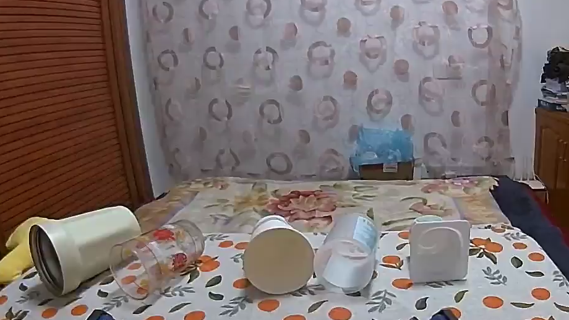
Q: Would the translucent plastic cup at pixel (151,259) have to shift to the right or to the left to be centred horizontally in the shot?
1) right 2) left
A: 1
Q: Is the translucent plastic cup narrow enough to grasp if the fingers open to 2.4 cm?
1) Yes 2) No
A: 2
